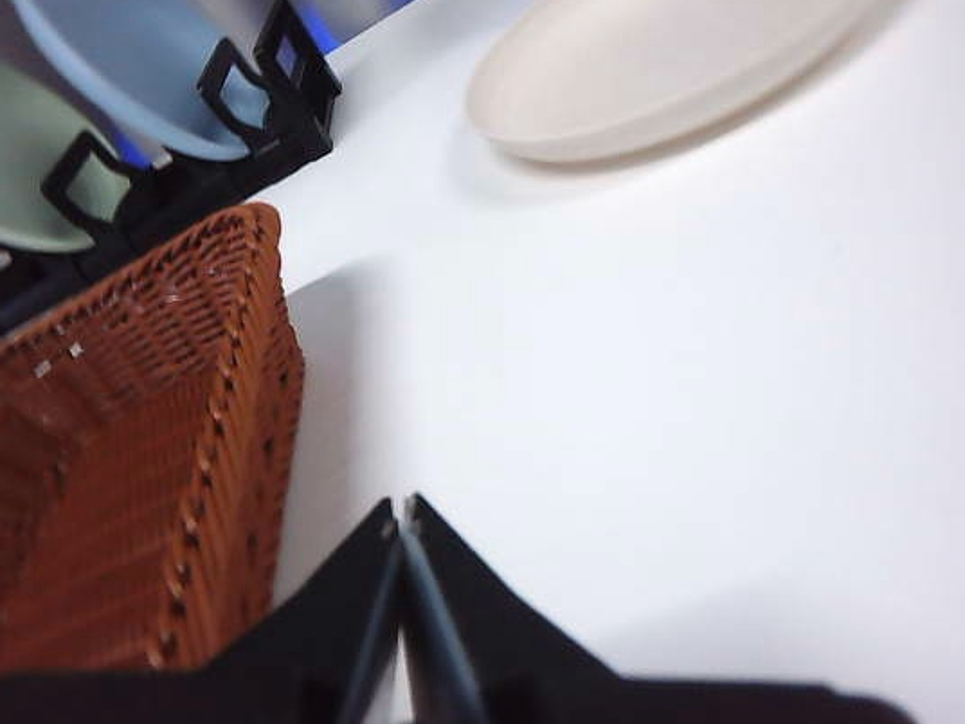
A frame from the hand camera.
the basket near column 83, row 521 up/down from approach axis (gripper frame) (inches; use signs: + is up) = -5
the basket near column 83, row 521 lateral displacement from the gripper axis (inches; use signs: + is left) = +6
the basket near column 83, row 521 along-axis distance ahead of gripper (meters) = 0.21
